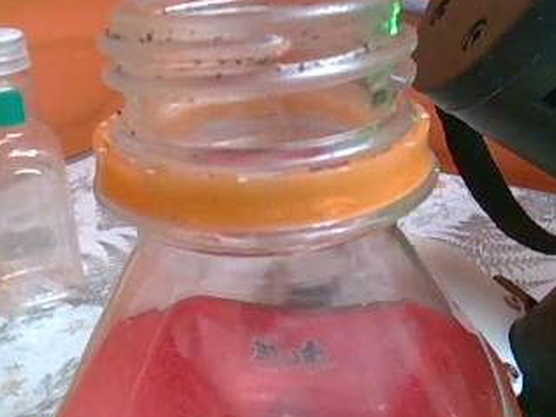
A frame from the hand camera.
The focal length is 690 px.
Prompt: Which has the larger distance to the camera, the point at [29, 18] or the point at [380, 231]?
Response: The point at [29, 18]

Prompt: what depth is the point at [435, 206] at
Measure in mm. No need to be exact. Spell it out.
Response: Five hundred sixty-five millimetres

Prompt: The point at [81, 264] is how far from the camera? Measure in mm. No need to be exact. Spell it out.
Response: Four hundred seventy-seven millimetres

Prompt: Give me the range from the camera to the point at [233, 270]. Measure in mm. No need to be exact. Spell it out.
Response: Seventy millimetres

Prompt: How far into the scene is the point at [36, 16], counting from the camera? Measure in mm. No need to be exact. Spell it out.
Response: Six hundred sixty-one millimetres

Prompt: If I'm looking through this camera, how far away is the point at [553, 342]? Measure in mm. No need to be exact. Spell it out.
Response: One hundred seventy-six millimetres

